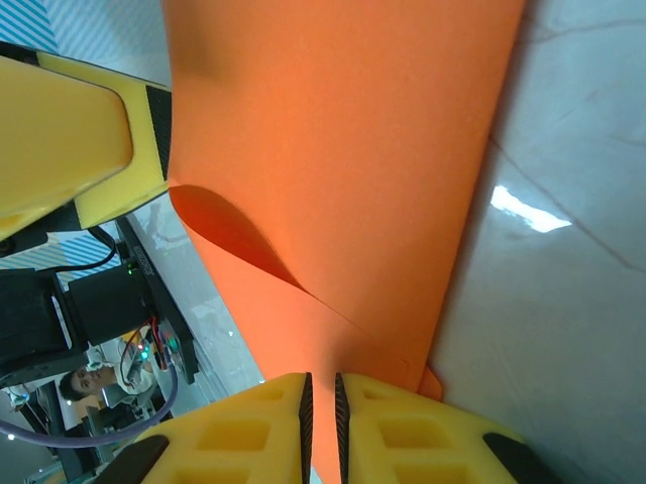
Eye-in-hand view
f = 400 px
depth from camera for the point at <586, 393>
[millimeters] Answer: 51 millimetres
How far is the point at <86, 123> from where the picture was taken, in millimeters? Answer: 74 millimetres
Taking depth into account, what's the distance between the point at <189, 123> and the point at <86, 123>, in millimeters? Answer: 44 millimetres
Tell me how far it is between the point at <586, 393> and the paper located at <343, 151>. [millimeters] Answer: 52 millimetres
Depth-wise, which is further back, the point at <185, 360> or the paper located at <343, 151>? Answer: the point at <185, 360>
